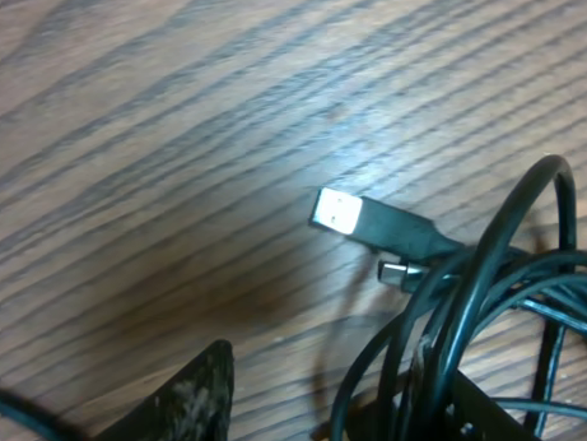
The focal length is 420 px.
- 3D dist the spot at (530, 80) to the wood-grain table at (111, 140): 0.139 metres
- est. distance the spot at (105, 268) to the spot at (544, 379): 0.148 metres
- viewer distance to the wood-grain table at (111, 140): 0.131 metres
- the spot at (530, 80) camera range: 0.136 metres
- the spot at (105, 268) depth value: 0.130 metres
